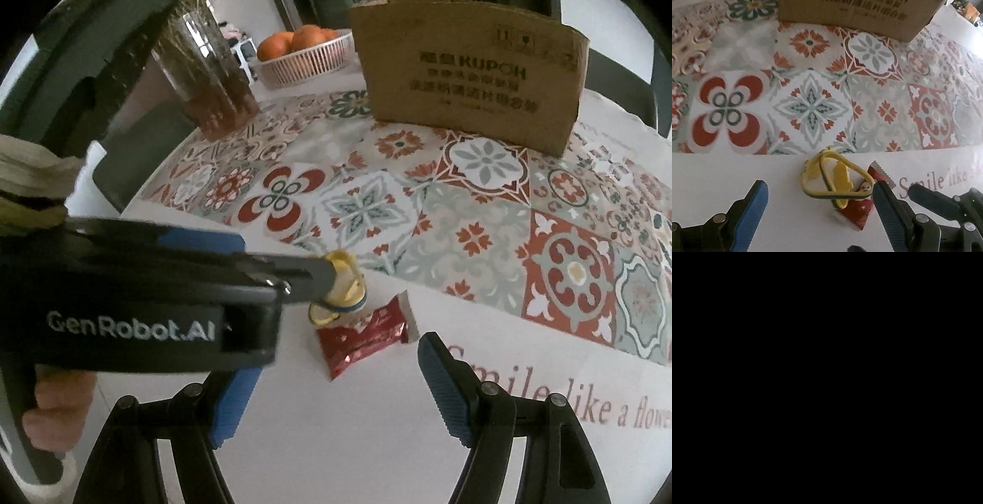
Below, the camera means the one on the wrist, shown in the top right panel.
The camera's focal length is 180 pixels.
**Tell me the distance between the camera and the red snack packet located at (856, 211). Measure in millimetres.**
148 millimeters

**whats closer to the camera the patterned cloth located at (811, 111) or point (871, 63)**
The patterned cloth located at (811, 111)

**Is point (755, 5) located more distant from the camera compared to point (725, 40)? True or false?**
True

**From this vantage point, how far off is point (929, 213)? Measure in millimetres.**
180 millimeters

